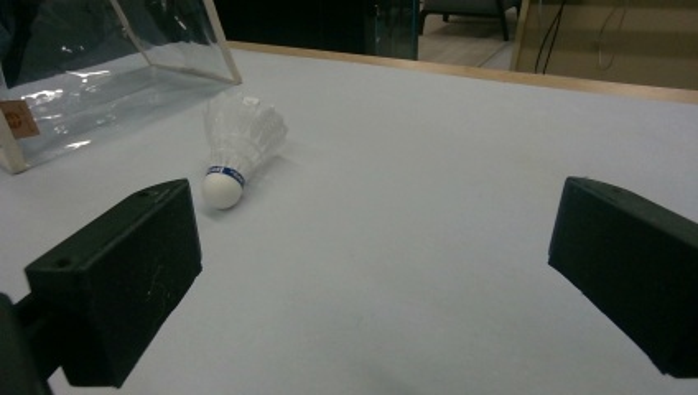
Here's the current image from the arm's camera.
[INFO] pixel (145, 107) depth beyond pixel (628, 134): 13.4 centimetres.
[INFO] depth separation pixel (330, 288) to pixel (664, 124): 10.1 centimetres.
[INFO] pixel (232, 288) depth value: 18.9 centimetres.
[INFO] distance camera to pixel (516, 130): 30.1 centimetres.
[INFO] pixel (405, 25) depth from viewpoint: 198.0 centimetres.
